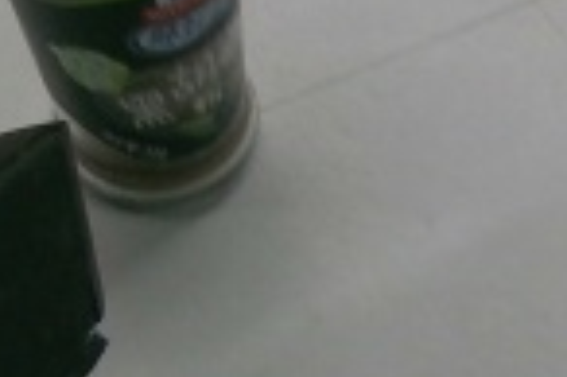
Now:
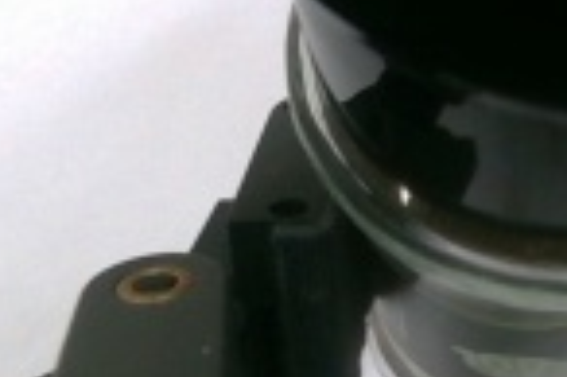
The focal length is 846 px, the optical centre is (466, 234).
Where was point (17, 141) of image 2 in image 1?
out of view
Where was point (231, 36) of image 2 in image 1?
out of view
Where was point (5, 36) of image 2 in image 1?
out of view
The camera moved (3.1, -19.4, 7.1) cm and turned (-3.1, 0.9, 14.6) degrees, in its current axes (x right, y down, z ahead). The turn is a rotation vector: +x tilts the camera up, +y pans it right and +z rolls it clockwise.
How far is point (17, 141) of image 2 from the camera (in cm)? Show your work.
In image 1: out of view, so can't triangulate
Depth: about 21.2 cm
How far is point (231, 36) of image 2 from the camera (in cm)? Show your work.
In image 1: out of view, so can't triangulate
Depth: about 23.1 cm
